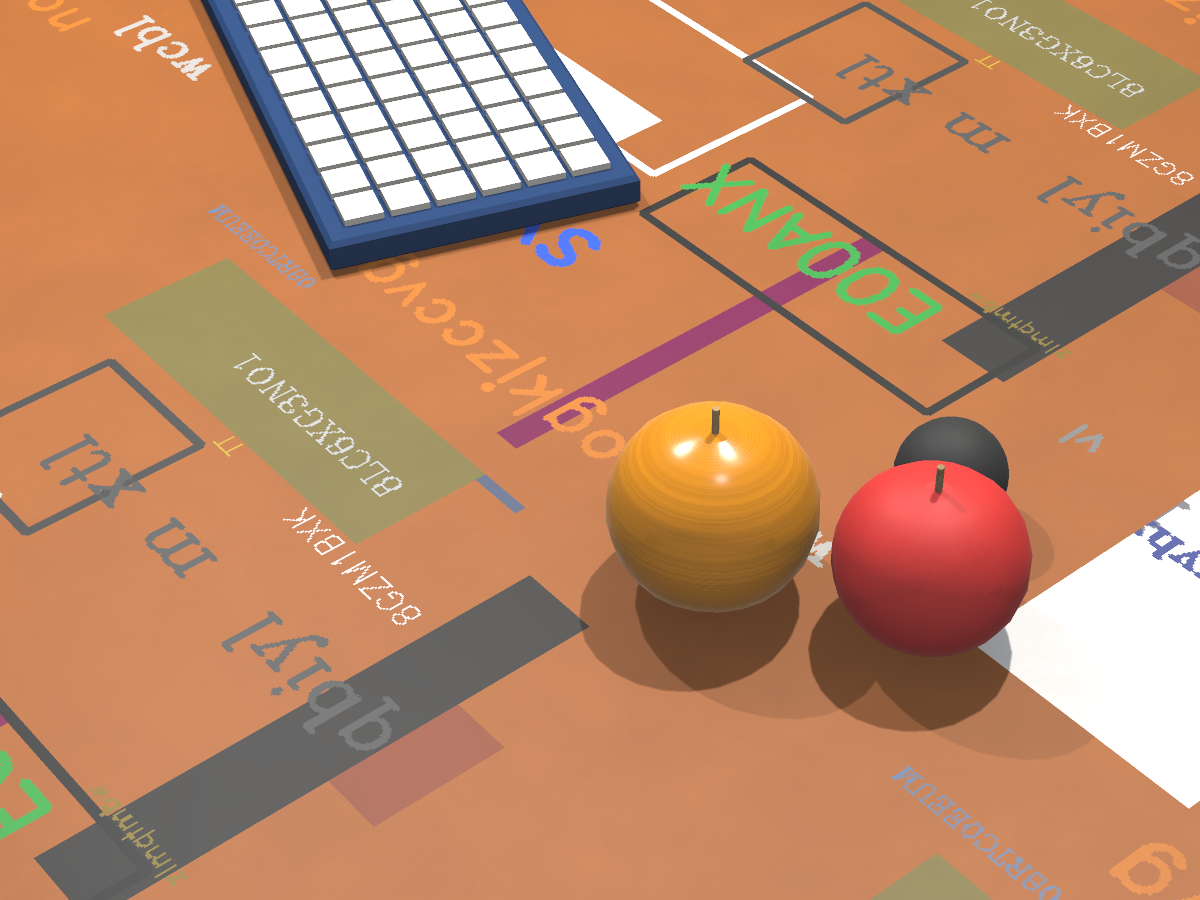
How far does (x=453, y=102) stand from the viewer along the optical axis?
1.079 metres

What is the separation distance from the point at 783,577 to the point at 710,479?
4.4 cm

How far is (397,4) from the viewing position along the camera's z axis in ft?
3.728

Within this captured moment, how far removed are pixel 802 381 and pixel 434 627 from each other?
0.183 metres

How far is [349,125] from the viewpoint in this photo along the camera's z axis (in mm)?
1066

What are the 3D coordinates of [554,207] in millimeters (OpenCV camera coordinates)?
(-18, -97, 1038)

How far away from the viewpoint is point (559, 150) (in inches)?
41.62

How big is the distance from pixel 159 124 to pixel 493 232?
165 mm

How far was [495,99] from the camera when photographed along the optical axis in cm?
108.0

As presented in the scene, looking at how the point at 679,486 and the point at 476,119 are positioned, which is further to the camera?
the point at 476,119

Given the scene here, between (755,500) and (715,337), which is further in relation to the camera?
(715,337)

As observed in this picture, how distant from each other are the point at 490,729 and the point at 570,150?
0.302 meters

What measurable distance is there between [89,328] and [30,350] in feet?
0.080

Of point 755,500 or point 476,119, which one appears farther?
point 476,119

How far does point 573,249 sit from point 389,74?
13.0cm

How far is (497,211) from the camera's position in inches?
40.52

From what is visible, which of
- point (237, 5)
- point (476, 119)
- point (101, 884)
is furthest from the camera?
point (237, 5)

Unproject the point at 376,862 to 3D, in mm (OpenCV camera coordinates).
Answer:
(-69, 127, 797)

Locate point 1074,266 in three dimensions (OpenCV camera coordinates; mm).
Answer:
(186, -72, 1020)

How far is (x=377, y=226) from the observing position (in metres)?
1.019

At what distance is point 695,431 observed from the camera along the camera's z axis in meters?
0.847

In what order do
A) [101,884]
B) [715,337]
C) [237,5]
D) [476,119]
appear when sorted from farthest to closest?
[237,5]
[476,119]
[715,337]
[101,884]

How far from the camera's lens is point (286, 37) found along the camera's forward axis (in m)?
1.117
